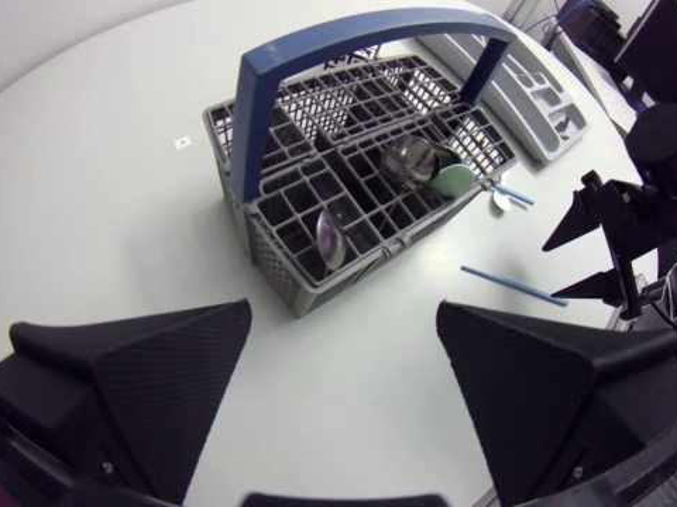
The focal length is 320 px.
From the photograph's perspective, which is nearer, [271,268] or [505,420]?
[505,420]

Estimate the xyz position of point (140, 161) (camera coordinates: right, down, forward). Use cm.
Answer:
(-22.1, -9.8, 29.5)

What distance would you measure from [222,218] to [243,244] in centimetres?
4.1

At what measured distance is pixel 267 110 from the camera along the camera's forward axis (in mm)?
117

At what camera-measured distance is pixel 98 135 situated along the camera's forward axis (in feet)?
0.958

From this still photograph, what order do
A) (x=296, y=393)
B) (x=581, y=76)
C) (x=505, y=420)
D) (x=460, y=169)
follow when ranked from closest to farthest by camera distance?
(x=505, y=420) < (x=460, y=169) < (x=296, y=393) < (x=581, y=76)

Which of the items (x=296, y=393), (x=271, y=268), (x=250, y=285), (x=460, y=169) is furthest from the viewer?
(x=250, y=285)

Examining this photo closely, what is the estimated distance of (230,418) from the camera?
9.18 inches

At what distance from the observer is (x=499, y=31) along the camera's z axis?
0.156m

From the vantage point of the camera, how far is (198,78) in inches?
13.78

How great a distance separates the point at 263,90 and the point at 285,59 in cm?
1.5

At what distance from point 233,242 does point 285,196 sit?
0.430ft

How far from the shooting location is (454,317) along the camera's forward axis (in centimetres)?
9.7

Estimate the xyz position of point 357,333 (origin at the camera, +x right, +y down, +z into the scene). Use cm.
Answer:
(1.7, 7.2, 28.2)

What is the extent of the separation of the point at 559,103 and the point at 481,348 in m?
0.648

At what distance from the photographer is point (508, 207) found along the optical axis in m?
0.374

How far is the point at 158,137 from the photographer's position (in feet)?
1.013

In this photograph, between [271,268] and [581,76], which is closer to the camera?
[271,268]

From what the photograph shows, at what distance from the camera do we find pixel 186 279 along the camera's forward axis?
0.266 m

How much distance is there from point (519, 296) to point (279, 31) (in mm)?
518

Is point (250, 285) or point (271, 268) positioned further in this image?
point (250, 285)

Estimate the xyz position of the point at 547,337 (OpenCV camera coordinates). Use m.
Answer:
(0.043, 0.018, 0.055)

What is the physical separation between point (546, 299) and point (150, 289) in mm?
439
